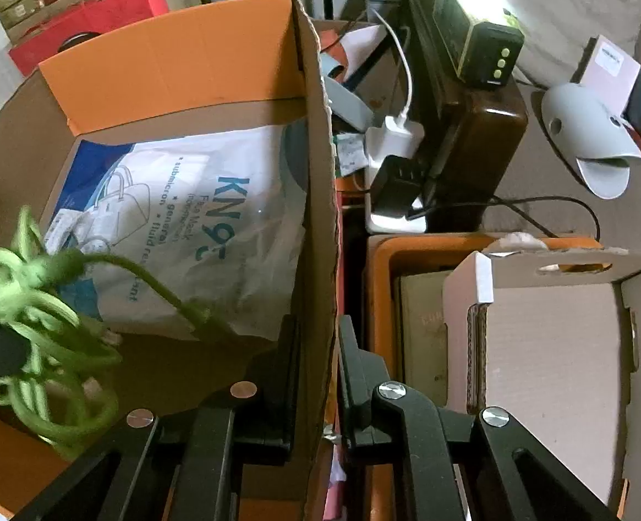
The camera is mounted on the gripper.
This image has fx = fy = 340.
If I'm looking through this camera, how far away is the point at (148, 422)?
A. 2 centimetres B. 7 centimetres C. 3 centimetres D. 5 centimetres
B. 7 centimetres
I want to know how far the point at (237, 60) is from the camera.
A. 11 centimetres B. 16 centimetres C. 22 centimetres D. 31 centimetres
C. 22 centimetres
What's the camera depth reading for the point at (498, 494)?
A. 3 centimetres B. 5 centimetres
B. 5 centimetres
What's the distance from my viewpoint to the point at (396, 403)?
A. 8 centimetres B. 22 centimetres C. 13 centimetres
A. 8 centimetres
the depth at the point at (549, 278)?
A. 20 centimetres B. 14 centimetres
A. 20 centimetres
Would you say the point at (129, 166) sits under 30 centimetres away from the camera?
A. No B. Yes
B. Yes
